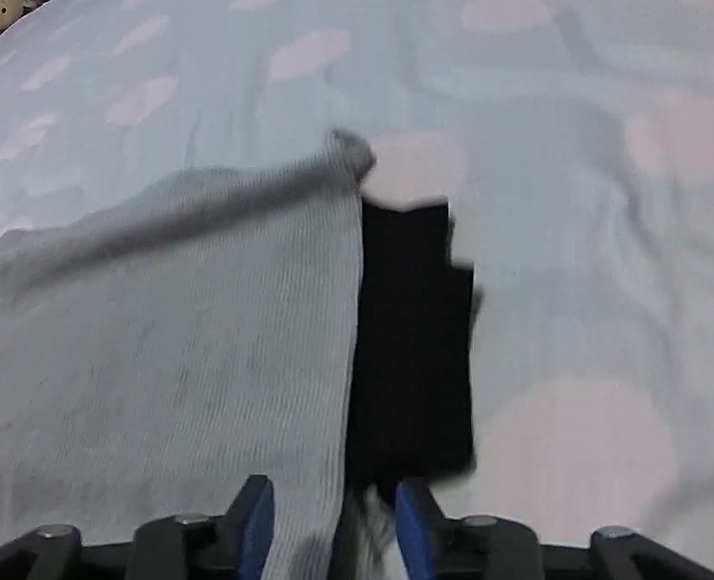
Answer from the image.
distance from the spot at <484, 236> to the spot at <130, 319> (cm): 16.6
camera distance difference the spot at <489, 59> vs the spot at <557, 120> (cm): 5.8
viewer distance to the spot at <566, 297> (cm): 21.7
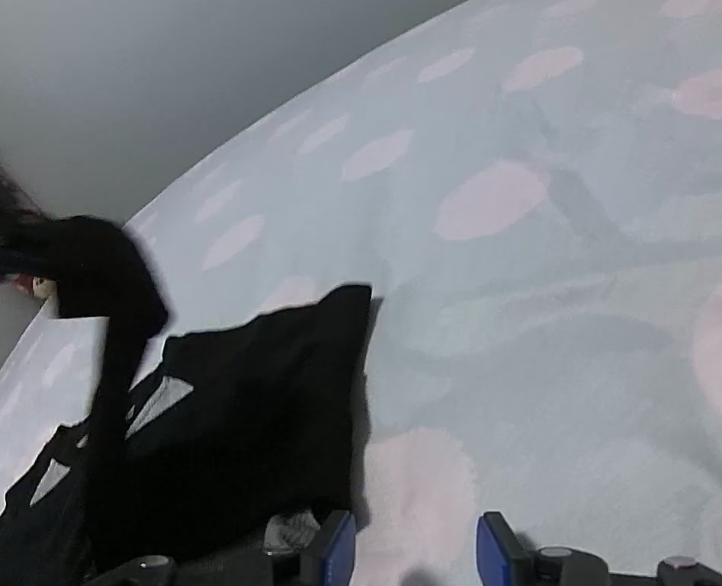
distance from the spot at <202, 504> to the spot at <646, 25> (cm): 44.0
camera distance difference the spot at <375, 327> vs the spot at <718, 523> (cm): 15.6
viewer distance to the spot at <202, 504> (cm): 22.4
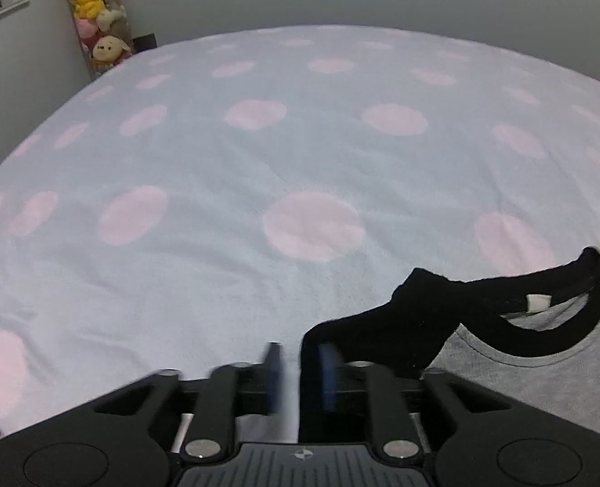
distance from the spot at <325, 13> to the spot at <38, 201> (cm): 120.6
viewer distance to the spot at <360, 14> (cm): 104.2
